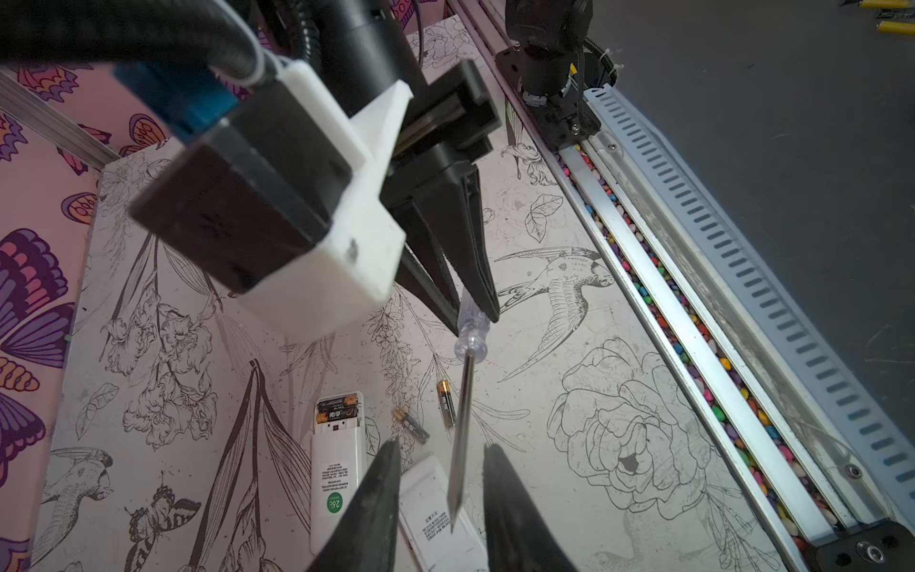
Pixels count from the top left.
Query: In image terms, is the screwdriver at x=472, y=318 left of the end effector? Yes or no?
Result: no
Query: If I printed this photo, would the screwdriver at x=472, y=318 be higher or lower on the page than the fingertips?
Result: Higher.
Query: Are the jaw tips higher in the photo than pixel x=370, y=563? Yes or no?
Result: Yes.
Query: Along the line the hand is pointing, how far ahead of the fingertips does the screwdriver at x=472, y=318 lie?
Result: About 76 millimeters.
